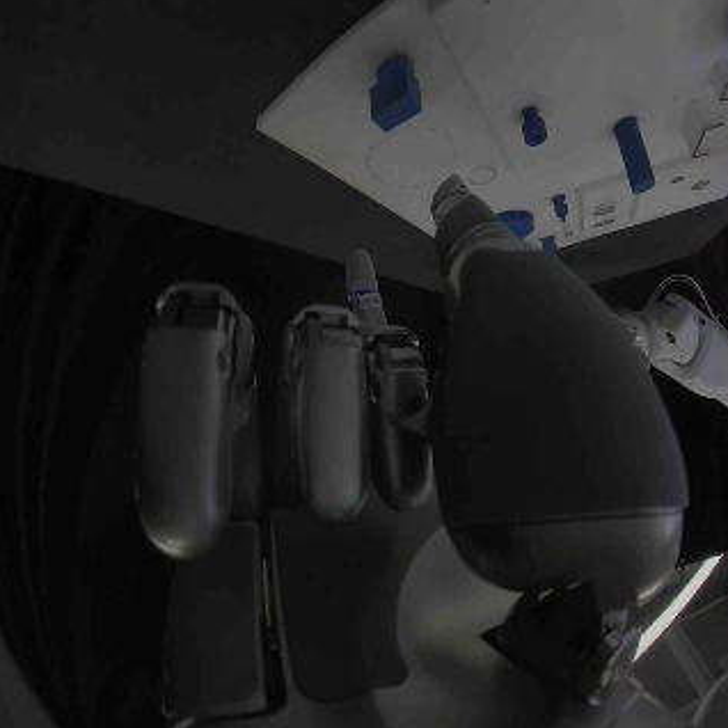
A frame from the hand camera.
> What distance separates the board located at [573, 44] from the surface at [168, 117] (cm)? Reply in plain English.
The straight-line distance between the board located at [573, 44] and the surface at [168, 117] is 22.4 centimetres.
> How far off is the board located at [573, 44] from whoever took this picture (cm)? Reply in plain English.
In camera coordinates, the board located at [573, 44] has a depth of 8.0 centimetres.
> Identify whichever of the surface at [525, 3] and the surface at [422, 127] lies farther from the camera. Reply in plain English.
When the surface at [525, 3] and the surface at [422, 127] are compared by camera distance, the farther is the surface at [422, 127].
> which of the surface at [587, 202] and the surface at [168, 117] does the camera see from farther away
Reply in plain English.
Of the surface at [587, 202] and the surface at [168, 117], the one with the larger depth is the surface at [587, 202].
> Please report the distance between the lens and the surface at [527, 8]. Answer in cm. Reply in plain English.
The depth of the surface at [527, 8] is 7.1 centimetres.
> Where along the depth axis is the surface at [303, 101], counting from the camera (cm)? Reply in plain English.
Seen from the camera, the surface at [303, 101] lies at a depth of 14.0 centimetres.
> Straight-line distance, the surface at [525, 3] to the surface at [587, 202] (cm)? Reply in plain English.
The surface at [525, 3] and the surface at [587, 202] are 22.5 centimetres apart.
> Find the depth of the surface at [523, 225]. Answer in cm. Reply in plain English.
From where the picture was taken, the surface at [523, 225] is about 26.6 centimetres away.
